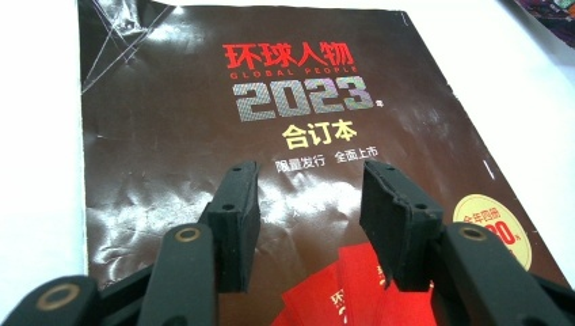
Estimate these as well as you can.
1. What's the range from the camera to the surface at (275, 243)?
0.121 m
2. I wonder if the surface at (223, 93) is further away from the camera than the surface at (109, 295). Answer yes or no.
yes
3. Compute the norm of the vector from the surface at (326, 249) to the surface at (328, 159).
0.043 m
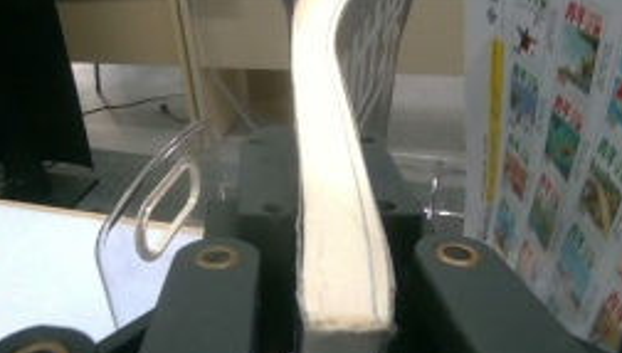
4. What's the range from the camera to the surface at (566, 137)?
0.209 m
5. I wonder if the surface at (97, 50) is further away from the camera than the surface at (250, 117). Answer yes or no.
no
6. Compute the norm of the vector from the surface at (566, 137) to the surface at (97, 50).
1.795 m
